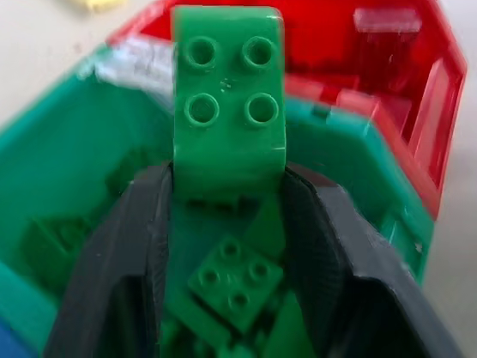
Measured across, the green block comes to 30 millimeters.
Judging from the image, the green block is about 53 millimeters long.
